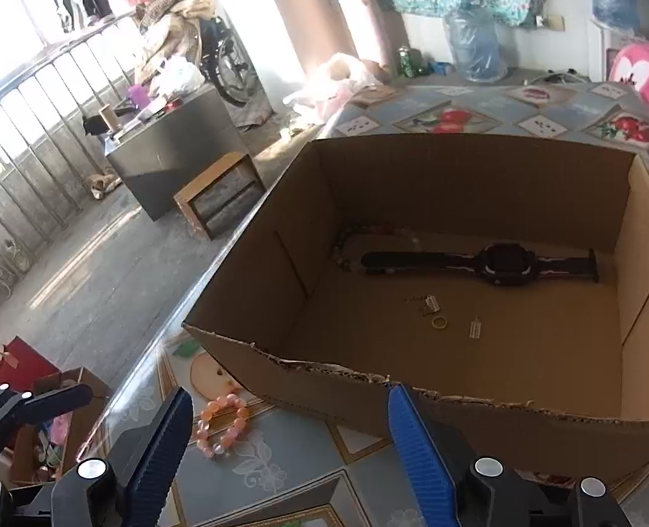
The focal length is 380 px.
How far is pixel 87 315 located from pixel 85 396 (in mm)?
1329

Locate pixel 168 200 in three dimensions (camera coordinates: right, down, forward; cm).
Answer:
(-68.7, -29.5, 157.9)

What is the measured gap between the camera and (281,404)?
0.271 metres

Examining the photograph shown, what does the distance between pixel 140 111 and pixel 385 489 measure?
1.727m

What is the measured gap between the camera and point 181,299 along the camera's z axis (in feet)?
3.833

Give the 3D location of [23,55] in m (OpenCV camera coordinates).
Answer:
(-1.881, -1.434, 1.595)

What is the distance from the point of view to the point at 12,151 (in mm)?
1679

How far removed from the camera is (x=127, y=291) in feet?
4.289

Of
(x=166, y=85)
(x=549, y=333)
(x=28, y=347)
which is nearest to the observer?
(x=549, y=333)

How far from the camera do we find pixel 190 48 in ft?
5.545

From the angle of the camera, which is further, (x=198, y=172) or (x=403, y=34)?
(x=403, y=34)

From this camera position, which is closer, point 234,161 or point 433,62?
point 234,161

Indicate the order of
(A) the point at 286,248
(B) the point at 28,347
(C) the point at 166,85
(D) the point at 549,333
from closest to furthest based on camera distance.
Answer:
1. (D) the point at 549,333
2. (A) the point at 286,248
3. (B) the point at 28,347
4. (C) the point at 166,85

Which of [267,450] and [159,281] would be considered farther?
[159,281]

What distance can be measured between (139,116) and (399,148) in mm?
1515

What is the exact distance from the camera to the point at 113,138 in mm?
1402

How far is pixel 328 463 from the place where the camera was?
0.789ft

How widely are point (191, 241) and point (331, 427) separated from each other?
1259 millimetres

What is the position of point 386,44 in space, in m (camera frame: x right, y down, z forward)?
(0.360, -1.214, 1.827)

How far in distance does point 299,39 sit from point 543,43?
1.284 metres

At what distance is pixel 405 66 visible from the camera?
189.1 centimetres

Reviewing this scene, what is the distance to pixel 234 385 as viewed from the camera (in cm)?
30.8

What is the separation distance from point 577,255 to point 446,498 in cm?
31.0
